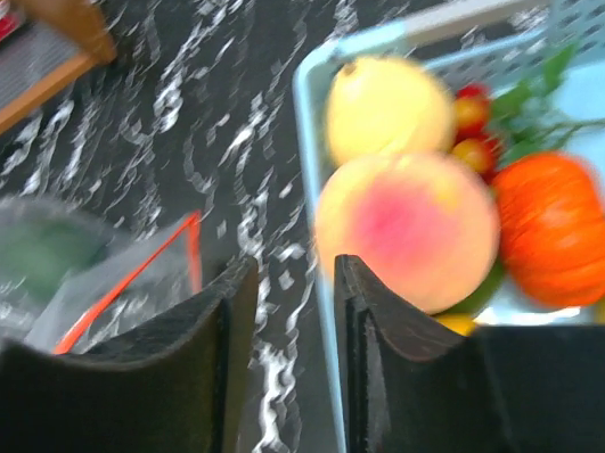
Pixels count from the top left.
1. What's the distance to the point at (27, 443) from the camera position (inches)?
~1.2 in.
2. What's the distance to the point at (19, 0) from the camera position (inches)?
~13.7 in.
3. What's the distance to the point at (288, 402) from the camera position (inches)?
~11.9 in.
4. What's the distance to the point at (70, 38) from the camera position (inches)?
~15.4 in.
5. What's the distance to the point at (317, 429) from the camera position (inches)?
~11.5 in.
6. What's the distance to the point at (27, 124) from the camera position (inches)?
~18.3 in.
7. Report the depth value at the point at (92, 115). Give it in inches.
~17.2 in.
